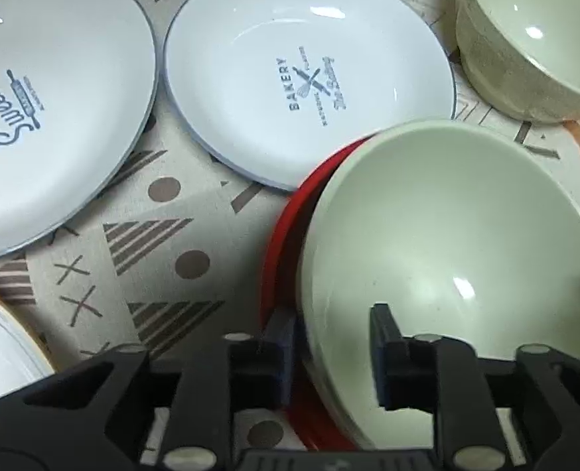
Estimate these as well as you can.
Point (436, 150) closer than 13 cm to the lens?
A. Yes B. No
B.
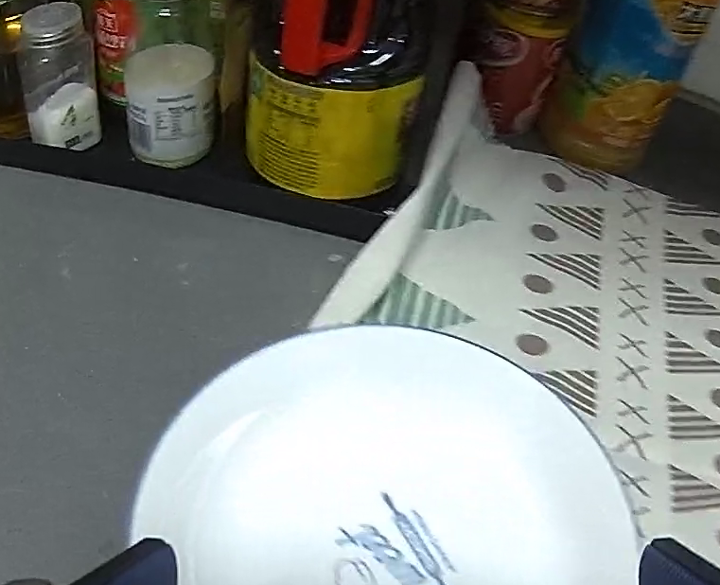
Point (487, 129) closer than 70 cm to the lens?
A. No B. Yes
B.
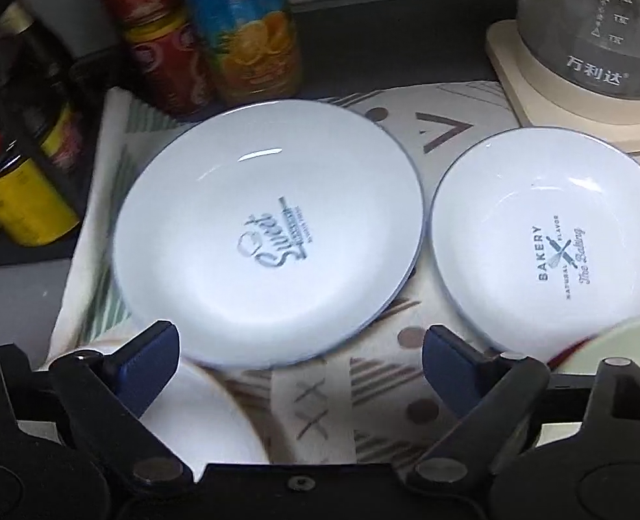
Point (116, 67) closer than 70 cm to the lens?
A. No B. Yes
B.
